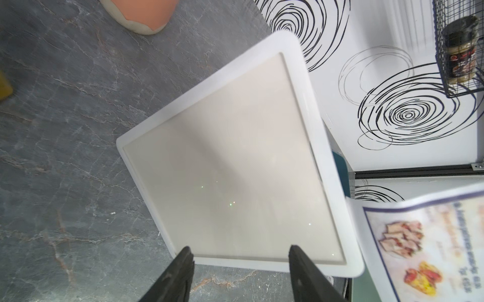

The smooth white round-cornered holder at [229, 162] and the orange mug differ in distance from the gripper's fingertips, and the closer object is the smooth white round-cornered holder.
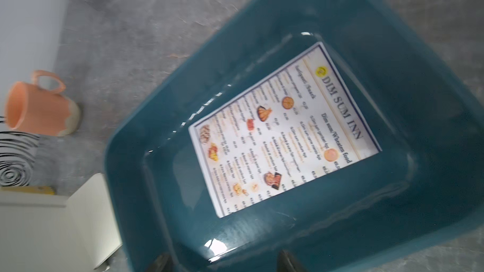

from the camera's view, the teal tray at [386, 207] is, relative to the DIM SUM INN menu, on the right.
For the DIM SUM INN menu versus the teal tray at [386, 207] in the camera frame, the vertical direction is up.
